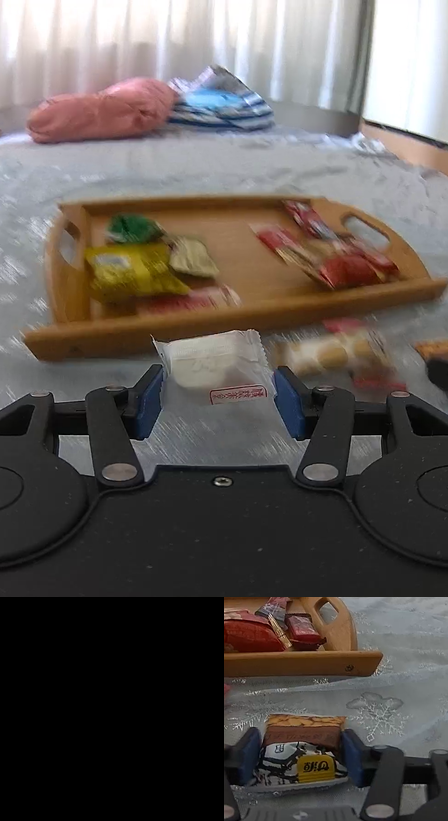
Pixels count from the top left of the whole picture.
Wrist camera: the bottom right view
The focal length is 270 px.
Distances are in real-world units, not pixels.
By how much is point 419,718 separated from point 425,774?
0.123m

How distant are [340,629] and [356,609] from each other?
0.151 metres

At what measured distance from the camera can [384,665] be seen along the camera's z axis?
0.269 metres

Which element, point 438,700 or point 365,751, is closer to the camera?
point 365,751

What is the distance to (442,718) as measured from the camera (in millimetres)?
203

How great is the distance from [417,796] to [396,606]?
386 mm

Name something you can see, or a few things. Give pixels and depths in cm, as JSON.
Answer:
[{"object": "bed", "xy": [433, 640], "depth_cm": 33.5}]

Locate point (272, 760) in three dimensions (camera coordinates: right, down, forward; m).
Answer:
(-0.029, 0.025, 0.124)

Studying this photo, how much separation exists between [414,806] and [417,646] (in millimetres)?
228

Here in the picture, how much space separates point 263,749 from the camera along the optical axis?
128 millimetres

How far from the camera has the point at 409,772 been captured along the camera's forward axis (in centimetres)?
9.0

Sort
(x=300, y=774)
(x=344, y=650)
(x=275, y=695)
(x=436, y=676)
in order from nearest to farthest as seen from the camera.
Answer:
(x=300, y=774) < (x=275, y=695) < (x=344, y=650) < (x=436, y=676)

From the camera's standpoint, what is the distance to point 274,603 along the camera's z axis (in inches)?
12.66

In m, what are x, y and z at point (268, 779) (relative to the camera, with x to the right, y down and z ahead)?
(-0.030, 0.033, 0.121)

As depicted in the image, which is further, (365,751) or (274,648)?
(274,648)

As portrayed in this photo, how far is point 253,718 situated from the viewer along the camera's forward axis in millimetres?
186

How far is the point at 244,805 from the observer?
0.120 meters

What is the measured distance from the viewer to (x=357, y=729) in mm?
189
